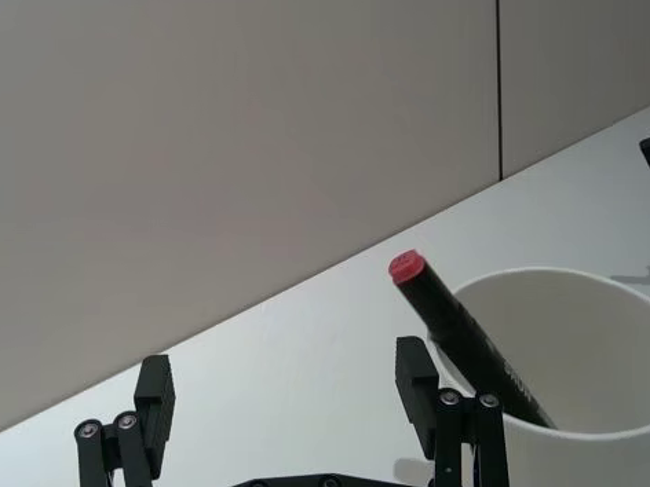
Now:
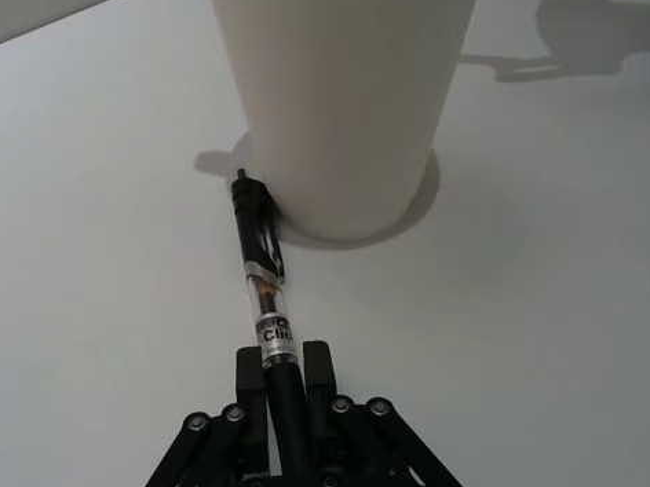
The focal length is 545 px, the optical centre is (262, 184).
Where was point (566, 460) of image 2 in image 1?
out of view
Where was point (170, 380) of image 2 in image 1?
out of view
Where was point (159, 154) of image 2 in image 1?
[377, 467]
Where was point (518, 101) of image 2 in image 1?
out of view
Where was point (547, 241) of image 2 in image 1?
out of view
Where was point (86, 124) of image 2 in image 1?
[308, 431]
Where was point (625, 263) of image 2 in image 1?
out of view
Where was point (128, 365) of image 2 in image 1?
out of view
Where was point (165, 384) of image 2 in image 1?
out of view
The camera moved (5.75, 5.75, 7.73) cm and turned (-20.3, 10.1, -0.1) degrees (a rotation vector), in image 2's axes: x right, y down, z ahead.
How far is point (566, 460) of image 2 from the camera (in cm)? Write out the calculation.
In image 1: out of view, so can't triangulate
Depth ≈ 18.0 cm
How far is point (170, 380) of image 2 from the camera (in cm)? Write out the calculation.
In image 1: out of view, so can't triangulate
Depth ≈ 20.1 cm
